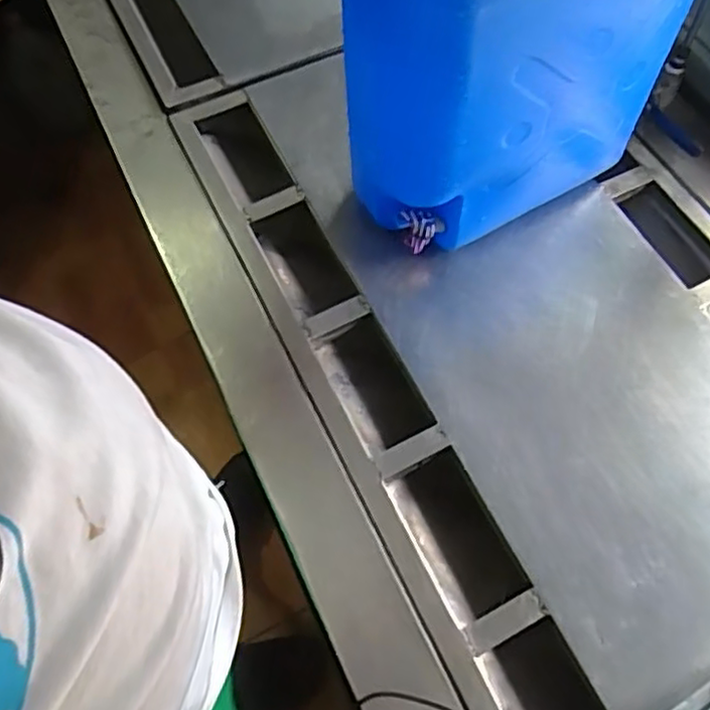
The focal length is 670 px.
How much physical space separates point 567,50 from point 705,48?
40.1cm

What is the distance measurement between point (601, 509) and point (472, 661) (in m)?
0.178

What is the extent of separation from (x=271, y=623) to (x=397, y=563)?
0.590 meters

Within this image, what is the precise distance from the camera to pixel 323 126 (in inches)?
31.28

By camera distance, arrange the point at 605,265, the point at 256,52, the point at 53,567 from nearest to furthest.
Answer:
1. the point at 53,567
2. the point at 605,265
3. the point at 256,52

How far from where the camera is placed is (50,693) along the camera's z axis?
0.871ft

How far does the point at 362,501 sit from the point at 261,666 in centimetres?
61.0

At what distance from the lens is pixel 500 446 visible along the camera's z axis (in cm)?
65.6

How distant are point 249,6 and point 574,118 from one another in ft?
2.722

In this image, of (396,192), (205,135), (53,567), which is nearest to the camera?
(53,567)

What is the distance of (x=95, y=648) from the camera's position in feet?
0.908

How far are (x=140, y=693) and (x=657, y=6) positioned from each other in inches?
23.14

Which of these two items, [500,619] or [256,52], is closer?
[500,619]

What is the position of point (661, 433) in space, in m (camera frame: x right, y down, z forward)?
(0.303, 0.076, 0.651)

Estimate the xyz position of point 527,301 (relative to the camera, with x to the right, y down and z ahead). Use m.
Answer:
(0.191, -0.060, 0.726)

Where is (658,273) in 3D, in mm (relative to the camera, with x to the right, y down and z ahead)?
(336, -91, 716)

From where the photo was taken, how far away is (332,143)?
2.571 feet

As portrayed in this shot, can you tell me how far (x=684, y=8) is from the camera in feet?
1.783

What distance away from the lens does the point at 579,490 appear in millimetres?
635

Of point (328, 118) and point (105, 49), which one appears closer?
point (328, 118)

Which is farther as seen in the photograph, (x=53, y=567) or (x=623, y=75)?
(x=623, y=75)

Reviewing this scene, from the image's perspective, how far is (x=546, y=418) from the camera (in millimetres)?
666

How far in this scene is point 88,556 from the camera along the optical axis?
0.945ft
